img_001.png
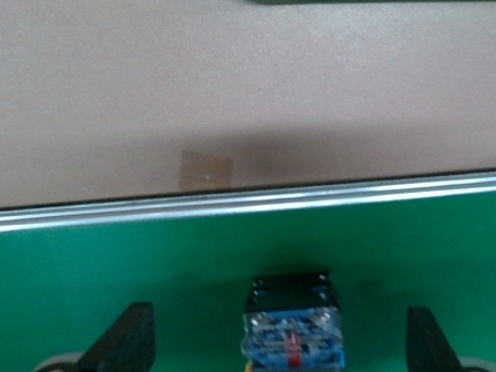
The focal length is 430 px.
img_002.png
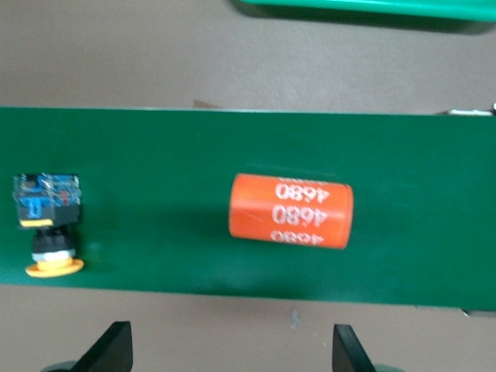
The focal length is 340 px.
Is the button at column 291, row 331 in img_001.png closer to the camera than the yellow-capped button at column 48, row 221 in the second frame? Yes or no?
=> yes
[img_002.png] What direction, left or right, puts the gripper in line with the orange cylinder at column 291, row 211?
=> right
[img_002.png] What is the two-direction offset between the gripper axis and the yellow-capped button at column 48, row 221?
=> 0.149 m left / 0.038 m up
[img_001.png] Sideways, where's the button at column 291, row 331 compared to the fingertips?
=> 0.003 m right
